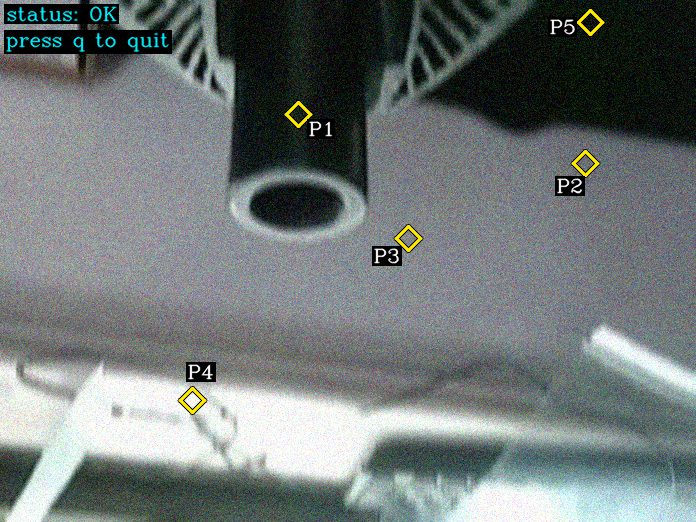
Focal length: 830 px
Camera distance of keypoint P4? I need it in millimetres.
around 551 mm
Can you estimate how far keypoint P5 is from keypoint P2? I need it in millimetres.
around 146 mm
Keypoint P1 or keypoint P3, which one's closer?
keypoint P1
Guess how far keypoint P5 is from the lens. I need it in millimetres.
around 611 mm
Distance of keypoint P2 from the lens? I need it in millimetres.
around 723 mm
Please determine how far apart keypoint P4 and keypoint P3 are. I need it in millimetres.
around 206 mm
